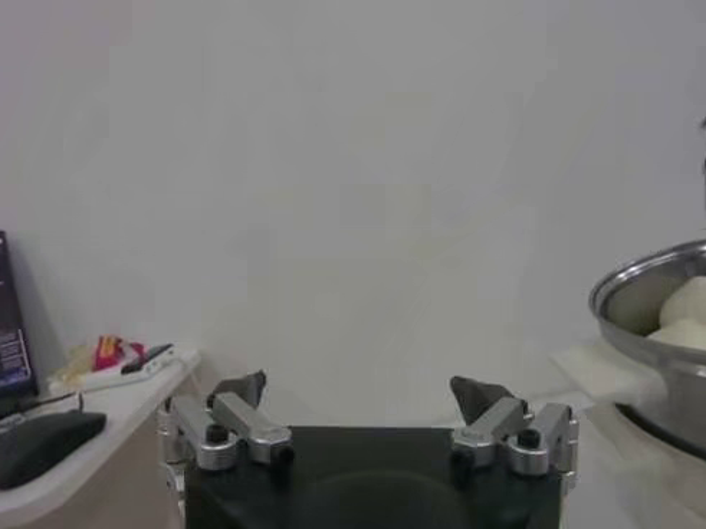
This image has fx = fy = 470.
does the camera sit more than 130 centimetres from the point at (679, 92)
No
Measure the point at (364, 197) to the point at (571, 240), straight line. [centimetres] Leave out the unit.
28.2
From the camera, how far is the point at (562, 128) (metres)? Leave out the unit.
0.611
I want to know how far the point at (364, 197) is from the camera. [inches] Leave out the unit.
25.3
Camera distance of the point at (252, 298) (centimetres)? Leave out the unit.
67.6
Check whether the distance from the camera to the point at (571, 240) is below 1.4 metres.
Yes
